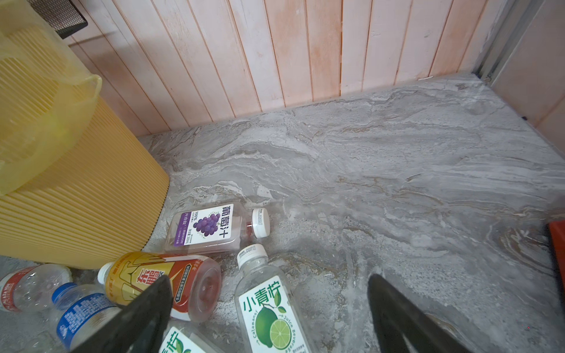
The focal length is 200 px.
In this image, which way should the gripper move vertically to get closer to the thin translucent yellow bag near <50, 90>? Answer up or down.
up
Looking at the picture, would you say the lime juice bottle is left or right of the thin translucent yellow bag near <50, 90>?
right
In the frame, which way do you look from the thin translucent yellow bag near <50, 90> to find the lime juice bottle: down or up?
down
